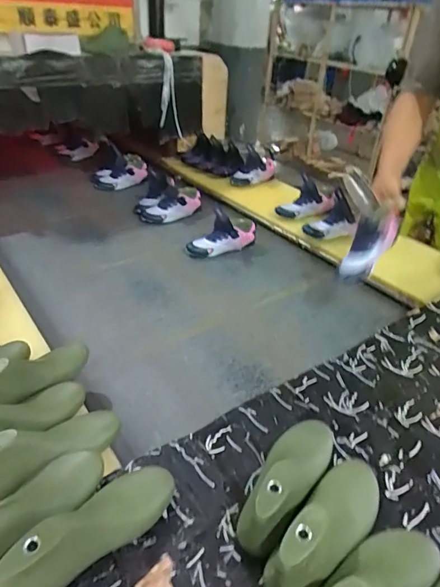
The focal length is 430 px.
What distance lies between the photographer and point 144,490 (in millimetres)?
512

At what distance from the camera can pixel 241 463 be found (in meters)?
0.59

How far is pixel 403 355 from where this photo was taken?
829mm

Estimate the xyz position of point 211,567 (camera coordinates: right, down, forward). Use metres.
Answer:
(-0.010, 0.309, 0.480)

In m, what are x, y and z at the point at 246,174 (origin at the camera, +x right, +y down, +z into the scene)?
(0.105, -0.471, 1.683)

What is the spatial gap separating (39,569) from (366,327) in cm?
83.3

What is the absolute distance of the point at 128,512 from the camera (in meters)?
0.48

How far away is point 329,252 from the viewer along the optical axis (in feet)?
4.19

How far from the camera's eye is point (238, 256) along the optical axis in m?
1.29

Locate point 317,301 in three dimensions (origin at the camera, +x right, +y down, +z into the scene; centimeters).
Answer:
(24.6, 2.1, 107.6)

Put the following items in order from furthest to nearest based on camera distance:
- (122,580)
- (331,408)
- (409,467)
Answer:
(331,408), (409,467), (122,580)

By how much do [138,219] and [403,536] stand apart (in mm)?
1124

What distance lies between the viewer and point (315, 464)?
1.834ft

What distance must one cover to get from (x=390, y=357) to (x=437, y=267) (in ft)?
1.68

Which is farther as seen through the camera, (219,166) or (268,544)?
(219,166)

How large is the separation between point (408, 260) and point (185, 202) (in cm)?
73.0

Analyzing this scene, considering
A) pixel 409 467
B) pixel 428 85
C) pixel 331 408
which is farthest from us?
pixel 428 85

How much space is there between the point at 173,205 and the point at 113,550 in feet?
3.59

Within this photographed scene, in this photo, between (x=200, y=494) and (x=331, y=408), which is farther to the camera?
(x=331, y=408)

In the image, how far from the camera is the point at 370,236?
97.2 cm

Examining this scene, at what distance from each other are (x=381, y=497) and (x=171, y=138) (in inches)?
74.50

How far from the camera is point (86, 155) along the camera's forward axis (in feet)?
6.45

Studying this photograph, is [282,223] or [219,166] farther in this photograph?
[219,166]
